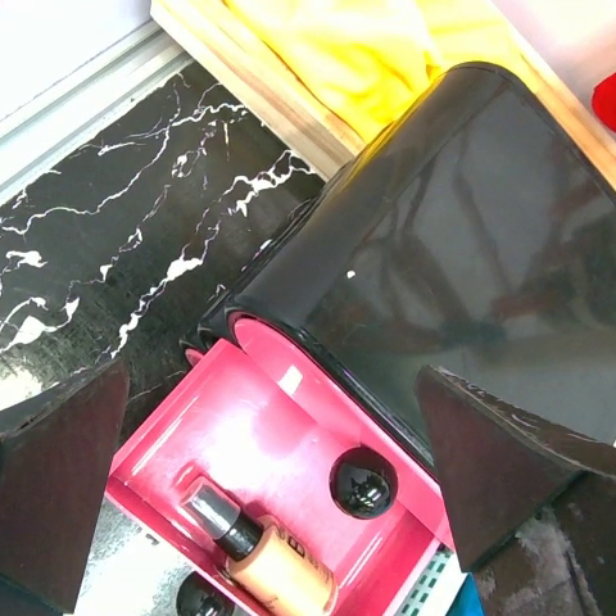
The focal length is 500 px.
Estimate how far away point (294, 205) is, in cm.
40.5
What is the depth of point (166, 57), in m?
0.393
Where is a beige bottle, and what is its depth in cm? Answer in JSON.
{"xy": [270, 564], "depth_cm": 24.9}
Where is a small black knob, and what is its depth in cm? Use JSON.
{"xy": [363, 478], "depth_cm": 21.1}
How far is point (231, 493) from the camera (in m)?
0.277
